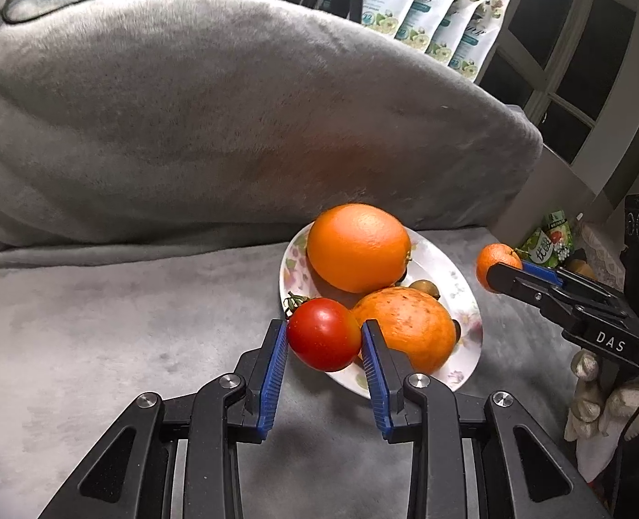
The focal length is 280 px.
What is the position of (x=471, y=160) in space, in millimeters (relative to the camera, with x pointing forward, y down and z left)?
(278, -114, -177)

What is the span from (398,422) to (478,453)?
3.1 centimetres

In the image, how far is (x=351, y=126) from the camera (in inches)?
7.32

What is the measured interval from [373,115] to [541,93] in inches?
77.61

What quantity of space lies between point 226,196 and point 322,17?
0.462ft

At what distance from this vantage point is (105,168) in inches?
5.09

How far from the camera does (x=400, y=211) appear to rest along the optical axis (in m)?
0.298

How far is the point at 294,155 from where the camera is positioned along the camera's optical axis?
184 mm

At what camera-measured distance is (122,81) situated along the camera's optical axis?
0.320ft

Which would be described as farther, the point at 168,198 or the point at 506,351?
the point at 506,351

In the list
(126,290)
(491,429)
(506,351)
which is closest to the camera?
(491,429)

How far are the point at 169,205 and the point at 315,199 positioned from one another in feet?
0.381

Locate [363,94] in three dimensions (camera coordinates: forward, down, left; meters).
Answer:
(0.170, -0.115, -0.030)

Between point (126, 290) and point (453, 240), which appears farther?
point (453, 240)

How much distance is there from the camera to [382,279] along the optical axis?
0.605 feet

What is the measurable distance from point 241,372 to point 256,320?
11.1 cm

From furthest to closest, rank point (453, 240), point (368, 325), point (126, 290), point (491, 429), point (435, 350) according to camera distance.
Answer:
1. point (453, 240)
2. point (126, 290)
3. point (435, 350)
4. point (368, 325)
5. point (491, 429)

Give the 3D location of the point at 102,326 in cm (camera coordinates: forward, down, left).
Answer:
(15.0, 4.7, 15.2)

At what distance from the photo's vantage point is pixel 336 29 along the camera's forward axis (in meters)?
0.136

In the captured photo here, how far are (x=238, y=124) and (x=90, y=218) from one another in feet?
0.427

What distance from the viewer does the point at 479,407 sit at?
68 millimetres

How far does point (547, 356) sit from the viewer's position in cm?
24.8

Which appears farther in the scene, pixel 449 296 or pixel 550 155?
pixel 550 155
